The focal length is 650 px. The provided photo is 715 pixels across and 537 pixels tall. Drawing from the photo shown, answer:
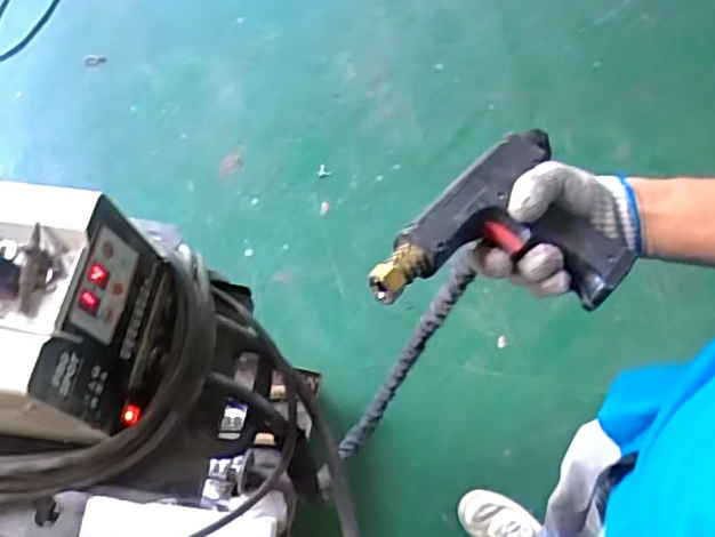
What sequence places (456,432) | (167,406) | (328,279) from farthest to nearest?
(328,279)
(456,432)
(167,406)

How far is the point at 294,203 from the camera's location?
1641mm

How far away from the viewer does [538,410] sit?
143.0 cm

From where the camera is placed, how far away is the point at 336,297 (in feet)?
4.99

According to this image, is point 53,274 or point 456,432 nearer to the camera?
point 53,274

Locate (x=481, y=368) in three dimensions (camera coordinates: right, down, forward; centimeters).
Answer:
(27.9, 22.5, 145.6)

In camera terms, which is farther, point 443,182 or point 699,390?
point 443,182

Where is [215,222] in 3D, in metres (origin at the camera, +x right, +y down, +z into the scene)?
(-0.355, -0.115, 1.617)

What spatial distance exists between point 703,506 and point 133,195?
1.56 metres

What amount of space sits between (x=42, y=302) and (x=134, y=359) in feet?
0.45

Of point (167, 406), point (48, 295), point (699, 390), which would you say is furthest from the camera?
point (167, 406)

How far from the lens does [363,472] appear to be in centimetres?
131.5

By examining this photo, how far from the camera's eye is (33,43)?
6.366ft

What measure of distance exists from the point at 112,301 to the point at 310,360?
0.83 metres

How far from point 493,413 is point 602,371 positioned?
280 millimetres

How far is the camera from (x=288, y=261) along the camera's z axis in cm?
153.7

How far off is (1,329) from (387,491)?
90.4 centimetres

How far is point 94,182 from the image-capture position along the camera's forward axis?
1704 mm

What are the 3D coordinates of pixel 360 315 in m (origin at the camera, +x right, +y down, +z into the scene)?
(0.007, 0.112, 1.528)

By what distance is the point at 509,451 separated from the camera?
54.16 inches

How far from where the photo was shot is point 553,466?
4.494 feet

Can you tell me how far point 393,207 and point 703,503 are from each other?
4.198 ft

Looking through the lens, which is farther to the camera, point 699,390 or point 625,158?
point 625,158
